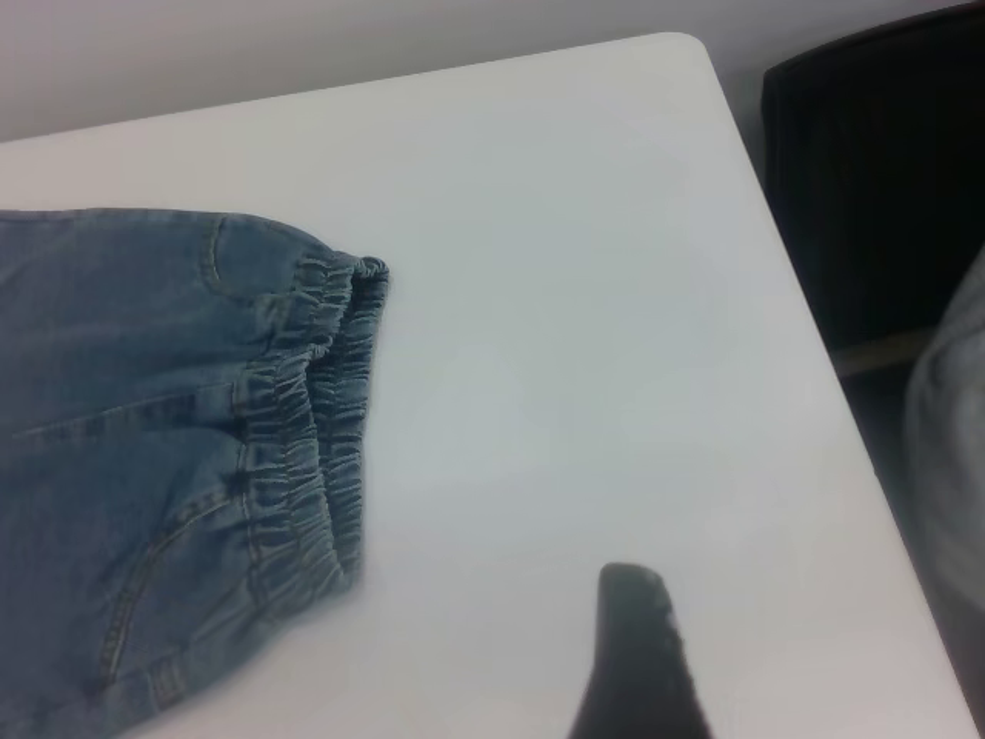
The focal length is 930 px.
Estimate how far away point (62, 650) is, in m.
0.469
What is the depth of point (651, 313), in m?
0.541
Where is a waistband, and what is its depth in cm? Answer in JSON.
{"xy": [310, 439], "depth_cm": 52.2}
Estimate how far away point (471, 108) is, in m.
0.661
